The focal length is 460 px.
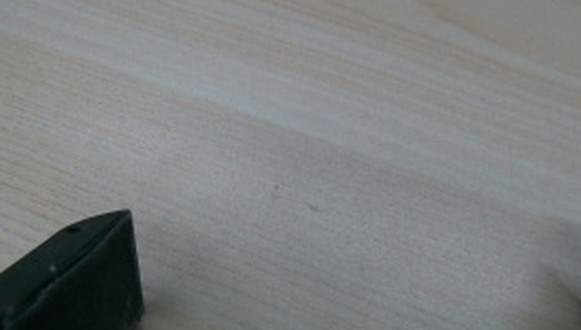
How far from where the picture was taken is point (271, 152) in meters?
0.122

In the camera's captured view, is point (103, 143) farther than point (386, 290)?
Yes

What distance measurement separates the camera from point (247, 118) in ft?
0.420

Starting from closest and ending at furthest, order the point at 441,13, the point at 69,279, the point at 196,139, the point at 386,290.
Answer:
the point at 69,279
the point at 386,290
the point at 196,139
the point at 441,13

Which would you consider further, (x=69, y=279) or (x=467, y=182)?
(x=467, y=182)

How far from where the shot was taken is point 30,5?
0.504 ft

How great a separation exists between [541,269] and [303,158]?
0.208 ft

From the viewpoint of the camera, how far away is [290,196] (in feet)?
0.377

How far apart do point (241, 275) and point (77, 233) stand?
1.53 inches

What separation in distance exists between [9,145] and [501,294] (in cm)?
12.9

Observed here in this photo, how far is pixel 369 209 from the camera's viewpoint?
11.2 centimetres

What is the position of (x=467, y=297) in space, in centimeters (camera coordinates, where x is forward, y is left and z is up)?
(10.0, -4.0, -3.0)

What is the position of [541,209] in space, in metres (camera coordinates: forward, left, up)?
(0.110, -0.062, -0.011)

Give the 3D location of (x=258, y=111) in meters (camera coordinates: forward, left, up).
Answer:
(0.129, 0.008, 0.014)

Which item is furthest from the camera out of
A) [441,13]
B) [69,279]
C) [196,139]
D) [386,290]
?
[441,13]

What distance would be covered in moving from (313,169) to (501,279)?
0.052m

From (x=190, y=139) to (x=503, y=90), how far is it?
88 millimetres

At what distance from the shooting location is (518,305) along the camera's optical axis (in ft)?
0.322

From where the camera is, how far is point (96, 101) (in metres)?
0.133

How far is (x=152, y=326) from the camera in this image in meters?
0.100

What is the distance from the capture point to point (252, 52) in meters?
0.140

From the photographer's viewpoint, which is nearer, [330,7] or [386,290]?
[386,290]

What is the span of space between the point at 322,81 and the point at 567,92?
70mm
